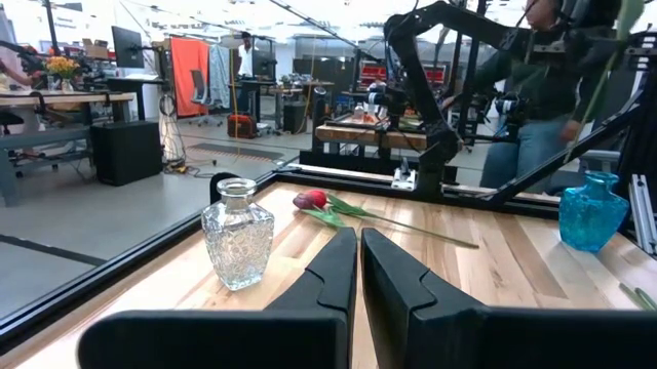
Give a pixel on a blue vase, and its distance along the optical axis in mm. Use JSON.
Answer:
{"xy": [589, 209], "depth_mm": 523}

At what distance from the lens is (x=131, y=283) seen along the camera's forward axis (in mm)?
401

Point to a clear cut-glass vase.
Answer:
(238,246)

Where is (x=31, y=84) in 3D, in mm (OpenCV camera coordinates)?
(-2224, -764, 2443)

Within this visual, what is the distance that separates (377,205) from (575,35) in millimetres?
440

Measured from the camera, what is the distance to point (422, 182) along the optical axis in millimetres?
741

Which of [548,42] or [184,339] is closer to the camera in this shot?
[184,339]

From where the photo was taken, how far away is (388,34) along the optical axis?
67.9 centimetres

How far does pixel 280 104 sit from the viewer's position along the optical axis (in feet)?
16.945

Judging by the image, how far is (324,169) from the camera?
0.899 metres

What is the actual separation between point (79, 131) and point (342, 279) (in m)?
3.912

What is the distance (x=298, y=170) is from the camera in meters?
0.876

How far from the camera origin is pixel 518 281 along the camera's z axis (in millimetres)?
456

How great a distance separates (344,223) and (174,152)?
3769 mm

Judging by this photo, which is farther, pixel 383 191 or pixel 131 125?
pixel 131 125

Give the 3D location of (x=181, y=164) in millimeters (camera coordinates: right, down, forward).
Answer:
(-1683, -257, 3728)

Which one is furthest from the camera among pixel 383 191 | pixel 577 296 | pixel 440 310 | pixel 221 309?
pixel 383 191

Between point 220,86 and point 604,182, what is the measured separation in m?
4.502

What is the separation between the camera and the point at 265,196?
72.4cm
